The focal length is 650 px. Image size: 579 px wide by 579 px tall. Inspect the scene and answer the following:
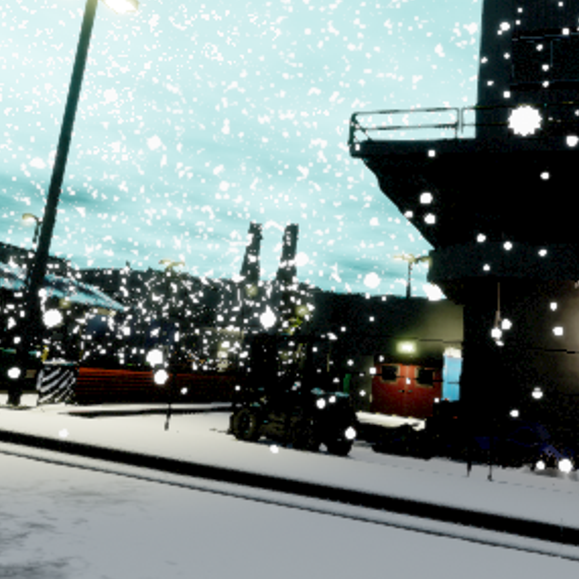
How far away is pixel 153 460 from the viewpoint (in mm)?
9551

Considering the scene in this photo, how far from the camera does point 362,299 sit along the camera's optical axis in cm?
2902

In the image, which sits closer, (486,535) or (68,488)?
(486,535)

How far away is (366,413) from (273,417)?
15.5 meters

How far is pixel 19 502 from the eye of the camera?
721cm

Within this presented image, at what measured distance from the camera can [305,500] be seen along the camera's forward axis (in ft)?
27.2

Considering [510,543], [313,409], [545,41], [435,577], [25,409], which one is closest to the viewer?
[435,577]

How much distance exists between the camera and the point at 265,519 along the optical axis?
752cm

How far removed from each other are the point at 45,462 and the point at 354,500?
178 inches

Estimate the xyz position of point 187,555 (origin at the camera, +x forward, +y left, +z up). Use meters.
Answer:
(5.86, 0.84, -2.25)

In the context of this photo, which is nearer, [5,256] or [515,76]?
[515,76]

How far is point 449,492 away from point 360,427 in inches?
376

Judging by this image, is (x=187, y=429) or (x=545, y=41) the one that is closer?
(x=187, y=429)

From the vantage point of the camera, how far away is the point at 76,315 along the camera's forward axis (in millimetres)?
73077

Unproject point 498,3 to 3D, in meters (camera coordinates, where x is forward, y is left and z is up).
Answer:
(20.01, -6.84, 9.34)

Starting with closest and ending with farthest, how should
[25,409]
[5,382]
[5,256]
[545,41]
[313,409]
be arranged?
[313,409], [25,409], [5,382], [545,41], [5,256]

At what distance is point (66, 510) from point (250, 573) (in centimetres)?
247

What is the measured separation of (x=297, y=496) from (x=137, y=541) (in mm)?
2813

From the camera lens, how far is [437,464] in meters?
13.0

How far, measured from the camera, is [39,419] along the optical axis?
1256 centimetres

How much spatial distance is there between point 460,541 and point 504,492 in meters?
2.26

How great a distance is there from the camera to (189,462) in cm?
932

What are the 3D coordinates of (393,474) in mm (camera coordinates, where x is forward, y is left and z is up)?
(9950, -1593, -2733)
